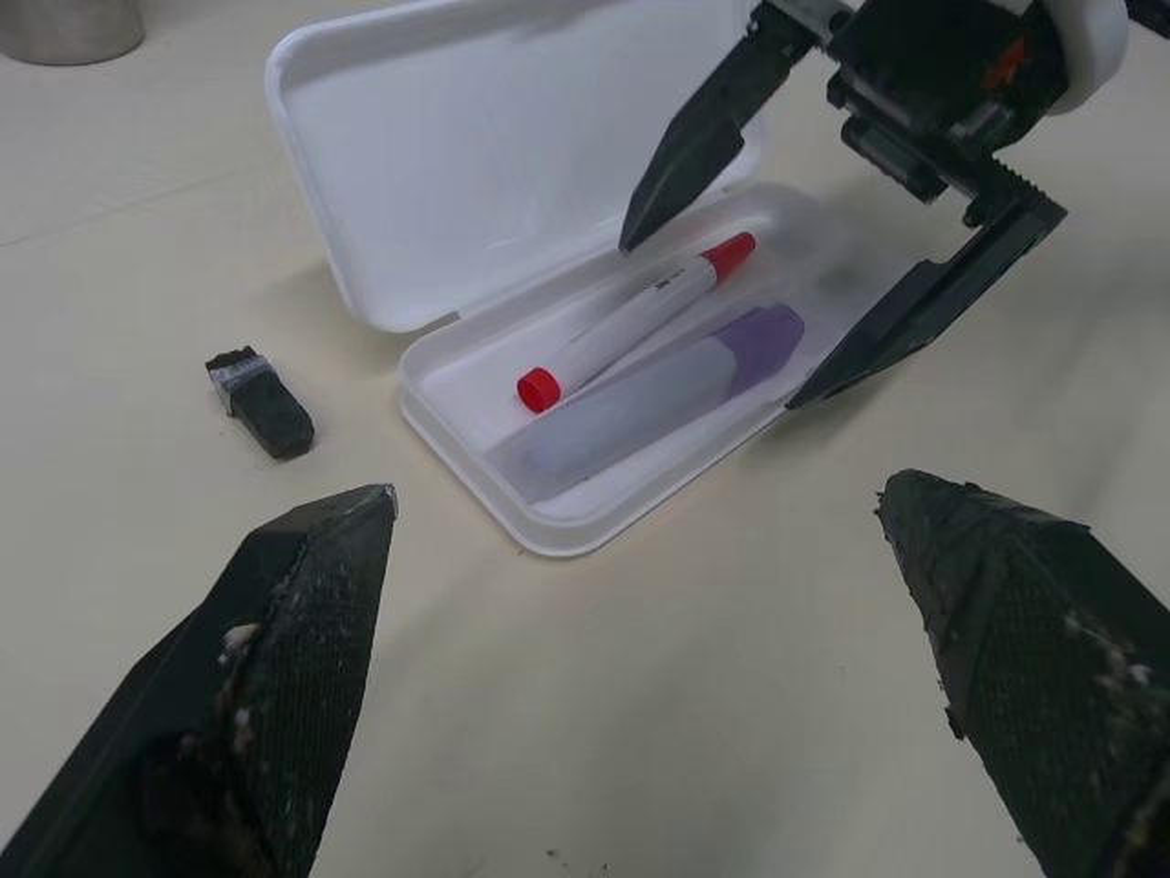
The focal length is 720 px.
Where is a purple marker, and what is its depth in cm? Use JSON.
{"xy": [688, 379], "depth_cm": 22.8}
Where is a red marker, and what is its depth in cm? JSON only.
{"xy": [611, 339], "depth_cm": 25.4}
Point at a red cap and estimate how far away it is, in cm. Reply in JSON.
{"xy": [724, 256], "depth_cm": 28.4}
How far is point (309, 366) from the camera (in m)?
0.242
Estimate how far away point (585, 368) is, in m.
0.245
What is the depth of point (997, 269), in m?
0.184
